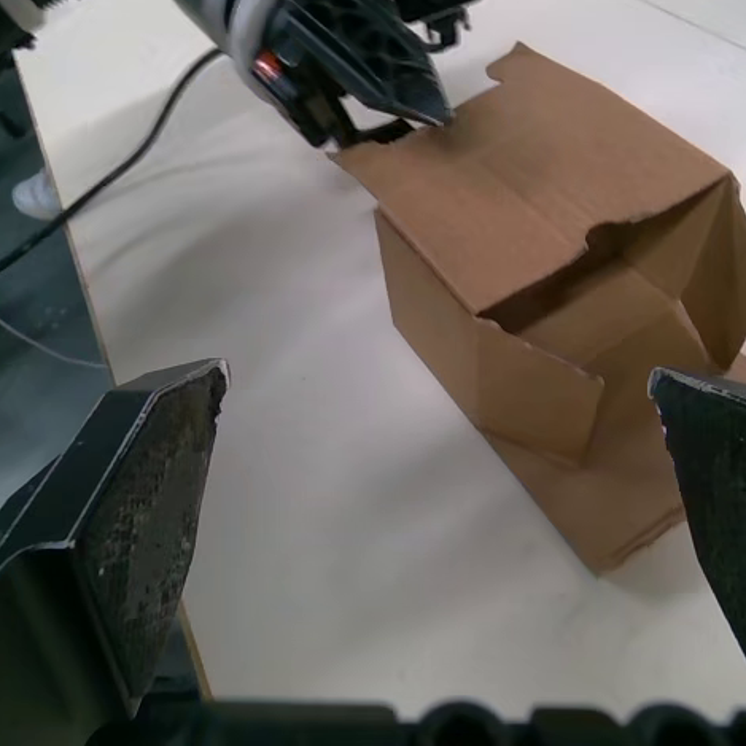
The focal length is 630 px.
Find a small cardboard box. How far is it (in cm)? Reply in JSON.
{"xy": [571, 252], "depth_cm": 18.4}
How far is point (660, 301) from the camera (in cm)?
24.2
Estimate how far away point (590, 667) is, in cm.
17.8
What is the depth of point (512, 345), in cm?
18.2
